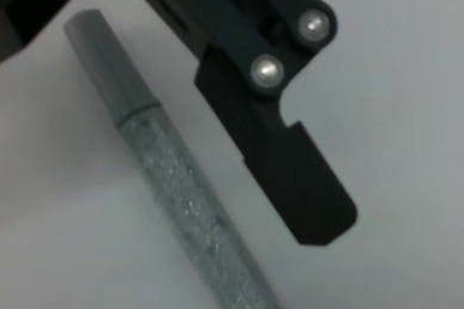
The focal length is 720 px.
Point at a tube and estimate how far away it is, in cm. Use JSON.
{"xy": [191, 219], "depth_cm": 19.1}
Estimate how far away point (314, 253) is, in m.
0.203
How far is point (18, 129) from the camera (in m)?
0.206
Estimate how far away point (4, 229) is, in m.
0.201
